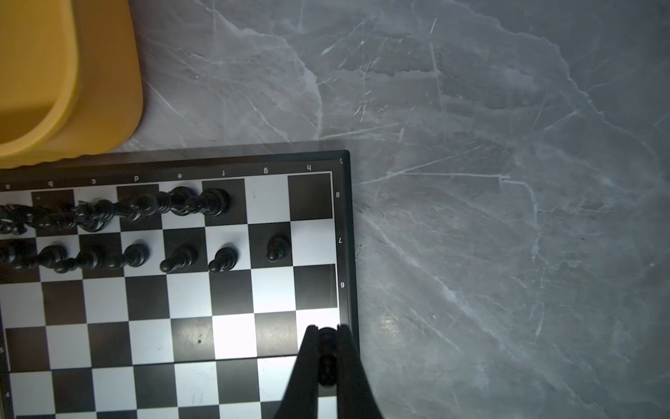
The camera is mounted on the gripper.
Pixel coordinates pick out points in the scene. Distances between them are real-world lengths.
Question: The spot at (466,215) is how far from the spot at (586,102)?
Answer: Roughly 5.0 inches

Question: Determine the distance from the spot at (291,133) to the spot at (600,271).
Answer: Roughly 10.9 inches

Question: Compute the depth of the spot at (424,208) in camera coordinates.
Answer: Roughly 7.6 inches

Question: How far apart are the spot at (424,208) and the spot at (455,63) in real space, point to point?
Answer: Roughly 4.4 inches

